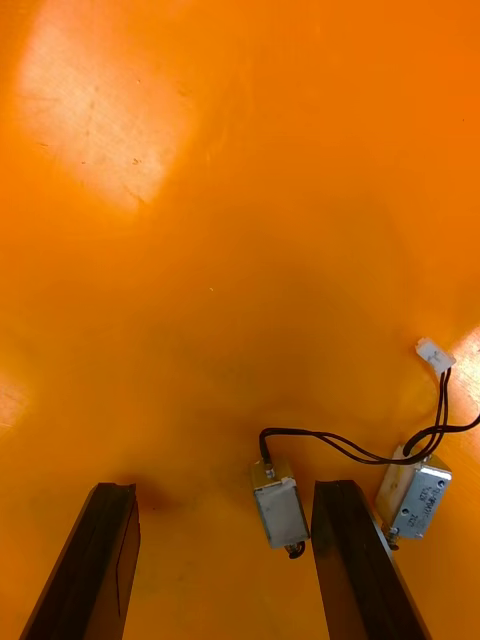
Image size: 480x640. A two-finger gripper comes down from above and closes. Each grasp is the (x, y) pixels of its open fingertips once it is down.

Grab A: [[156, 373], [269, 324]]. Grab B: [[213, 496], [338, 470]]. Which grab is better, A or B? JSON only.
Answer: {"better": "B", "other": "misses"}

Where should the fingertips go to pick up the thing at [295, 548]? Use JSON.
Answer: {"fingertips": [[219, 517], [339, 483]]}

